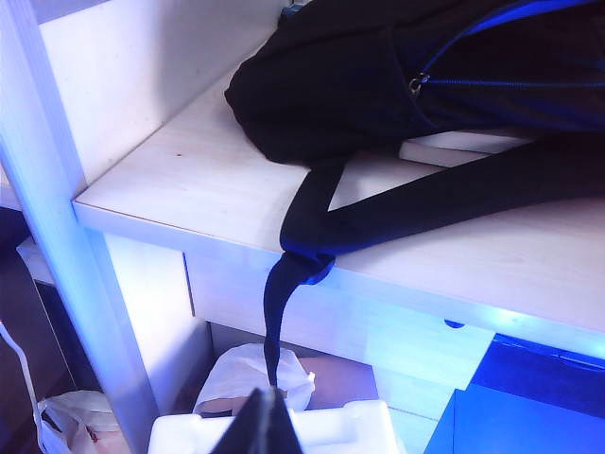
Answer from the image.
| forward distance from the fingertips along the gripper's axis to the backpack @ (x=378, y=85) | 26.5 cm. |
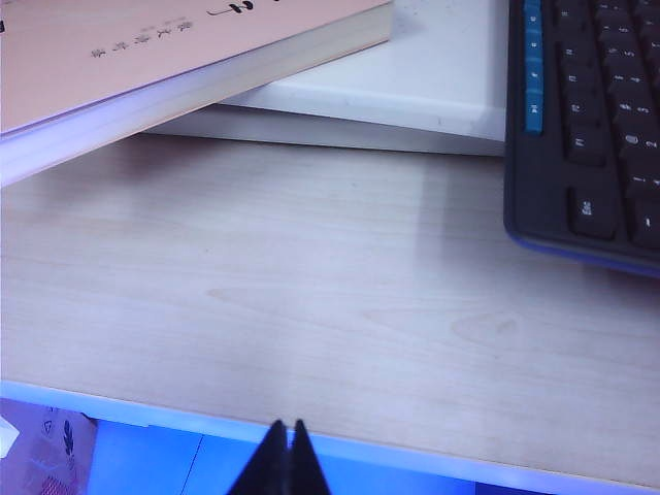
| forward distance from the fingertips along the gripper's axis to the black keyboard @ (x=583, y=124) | 11.5 cm. |
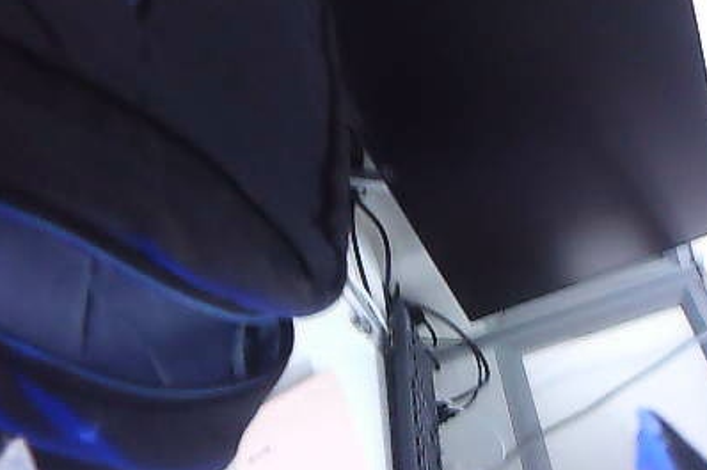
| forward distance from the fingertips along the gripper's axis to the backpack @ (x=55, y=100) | 14.7 cm. |
